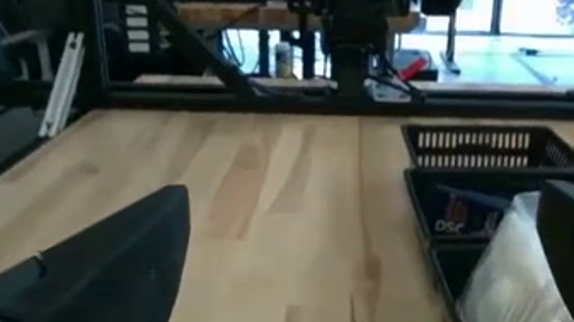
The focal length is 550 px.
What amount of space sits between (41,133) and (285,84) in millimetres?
340

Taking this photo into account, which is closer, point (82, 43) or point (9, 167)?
point (9, 167)

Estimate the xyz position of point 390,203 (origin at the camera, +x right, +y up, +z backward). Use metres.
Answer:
(0.098, -0.039, -0.522)

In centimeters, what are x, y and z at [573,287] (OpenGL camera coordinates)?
(4.9, -2.2, -9.4)

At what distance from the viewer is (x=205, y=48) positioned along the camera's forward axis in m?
0.77

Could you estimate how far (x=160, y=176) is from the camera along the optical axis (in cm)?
58.8

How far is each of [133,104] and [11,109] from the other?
0.18m

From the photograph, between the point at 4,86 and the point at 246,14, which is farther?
the point at 246,14

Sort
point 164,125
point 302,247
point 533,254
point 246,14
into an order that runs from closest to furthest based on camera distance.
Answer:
1. point 533,254
2. point 302,247
3. point 164,125
4. point 246,14

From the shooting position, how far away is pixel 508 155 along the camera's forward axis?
1.898 feet

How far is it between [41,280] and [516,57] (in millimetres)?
4318

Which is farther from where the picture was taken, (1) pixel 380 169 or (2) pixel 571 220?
(1) pixel 380 169

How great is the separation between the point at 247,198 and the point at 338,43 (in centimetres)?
29.1

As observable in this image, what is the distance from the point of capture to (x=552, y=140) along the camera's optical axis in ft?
1.81

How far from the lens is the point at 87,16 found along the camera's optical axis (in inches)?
28.93

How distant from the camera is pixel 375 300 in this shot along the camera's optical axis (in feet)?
1.29

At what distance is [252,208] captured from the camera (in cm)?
52.0

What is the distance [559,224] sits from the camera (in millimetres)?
98

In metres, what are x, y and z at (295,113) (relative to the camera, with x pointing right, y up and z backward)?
(0.012, 0.066, -0.765)

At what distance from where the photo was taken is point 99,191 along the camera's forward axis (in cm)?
55.6

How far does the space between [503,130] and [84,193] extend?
0.43m

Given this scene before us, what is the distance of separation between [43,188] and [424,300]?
38.6 centimetres

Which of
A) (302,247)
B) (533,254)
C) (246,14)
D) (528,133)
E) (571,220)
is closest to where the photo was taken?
(571,220)
